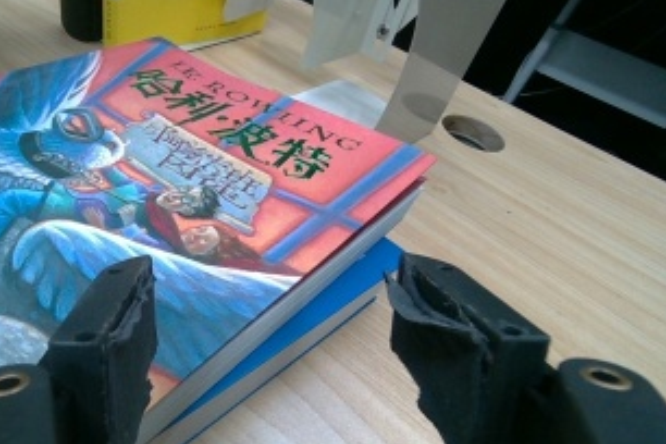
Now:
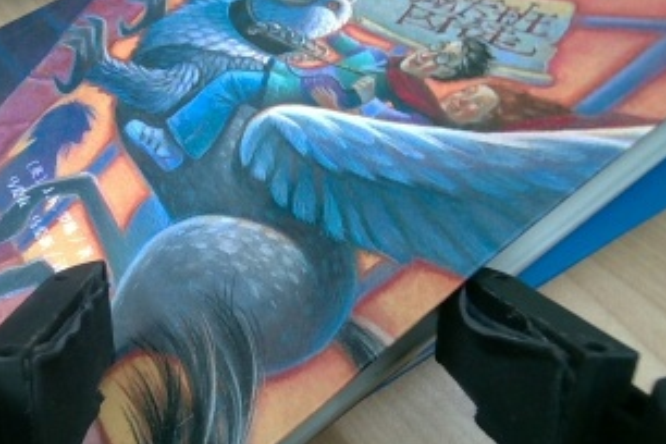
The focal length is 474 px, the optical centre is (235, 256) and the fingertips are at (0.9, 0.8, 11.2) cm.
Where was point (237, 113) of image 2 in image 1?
[13, 224]
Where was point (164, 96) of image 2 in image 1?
out of view
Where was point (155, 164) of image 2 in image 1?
out of view
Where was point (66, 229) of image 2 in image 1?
out of view
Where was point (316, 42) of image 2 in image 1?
[93, 172]
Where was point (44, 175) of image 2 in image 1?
out of view
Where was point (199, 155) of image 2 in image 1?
out of view
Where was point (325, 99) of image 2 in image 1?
[94, 218]
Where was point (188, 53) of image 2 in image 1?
out of view
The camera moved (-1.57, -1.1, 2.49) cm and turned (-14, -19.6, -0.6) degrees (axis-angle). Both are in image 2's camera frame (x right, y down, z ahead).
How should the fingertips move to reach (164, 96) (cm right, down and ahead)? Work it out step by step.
Match in image 1: out of view, so can't triangulate
Estimated depth ≈ 13.8 cm
Right of the camera = (x - centre x) × depth / focal length = (164 - 235) × 13.8 / 474 = -2.1 cm
Down from the camera = (y - centre y) × depth / focal length = (96 - 256) × 13.8 / 474 = -4.7 cm
Offset = (right, down, depth) - fingertips = (-2.1, -4.7, 13.8) - (0.9, 0.8, 11.2) = (-3.0, -5.5, 2.6) cm
Between the fingers? no
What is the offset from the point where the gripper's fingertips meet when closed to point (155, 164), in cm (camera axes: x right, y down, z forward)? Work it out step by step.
Match in image 1: out of view, so can't triangulate
Estimated depth ≈ 12.6 cm
Right of the camera = (x - centre x) × depth / focal length = (155 - 235) × 12.6 / 474 = -2.1 cm
Down from the camera = (y - centre y) × depth / focal length = (164 - 256) × 12.6 / 474 = -2.4 cm
Offset = (right, down, depth) - fingertips = (-2.1, -2.4, 12.6) - (0.9, 0.8, 11.2) = (-3.0, -3.2, 1.4) cm
Between the fingers? no
